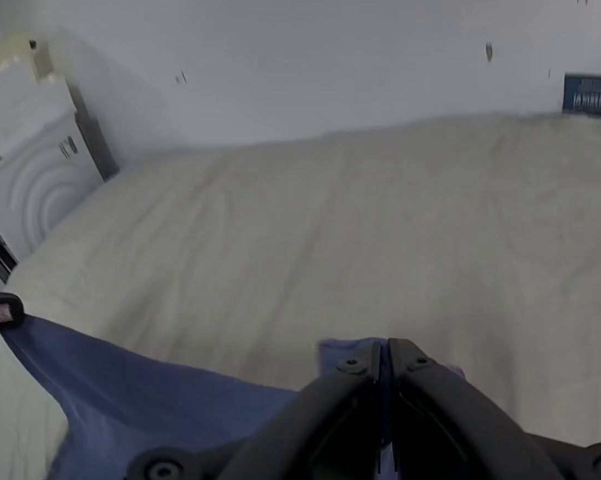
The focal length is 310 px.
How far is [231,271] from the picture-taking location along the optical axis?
50.5 cm

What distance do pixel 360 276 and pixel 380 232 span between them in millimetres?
89

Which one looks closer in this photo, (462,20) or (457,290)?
(457,290)

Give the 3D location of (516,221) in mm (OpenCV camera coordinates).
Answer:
(309, -22, 376)

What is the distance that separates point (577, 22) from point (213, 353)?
1.062 metres

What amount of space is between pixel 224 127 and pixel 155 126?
0.349 meters

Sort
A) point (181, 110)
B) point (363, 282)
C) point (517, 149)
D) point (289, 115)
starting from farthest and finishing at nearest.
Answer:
point (181, 110) → point (289, 115) → point (517, 149) → point (363, 282)

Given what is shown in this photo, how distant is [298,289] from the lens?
1.420ft

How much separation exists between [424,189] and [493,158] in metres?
0.172

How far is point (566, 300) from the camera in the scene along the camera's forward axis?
26.1cm

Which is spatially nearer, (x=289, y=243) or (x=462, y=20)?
(x=289, y=243)

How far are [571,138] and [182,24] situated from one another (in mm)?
1170

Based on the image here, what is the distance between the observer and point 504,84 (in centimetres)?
63.5

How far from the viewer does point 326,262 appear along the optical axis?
17.87 inches

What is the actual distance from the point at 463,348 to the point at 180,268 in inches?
18.72

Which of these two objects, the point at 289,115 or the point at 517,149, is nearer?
the point at 517,149

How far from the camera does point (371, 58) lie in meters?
0.732

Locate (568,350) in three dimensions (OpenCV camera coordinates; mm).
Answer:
(261, 125, 225)

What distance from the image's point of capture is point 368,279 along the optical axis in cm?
40.3

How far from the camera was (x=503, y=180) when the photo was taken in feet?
1.479

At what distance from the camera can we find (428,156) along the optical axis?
590 mm

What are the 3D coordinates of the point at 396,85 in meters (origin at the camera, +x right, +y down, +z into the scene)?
(0.246, -0.426, 0.757)

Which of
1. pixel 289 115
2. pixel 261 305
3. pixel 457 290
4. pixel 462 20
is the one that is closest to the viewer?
pixel 457 290
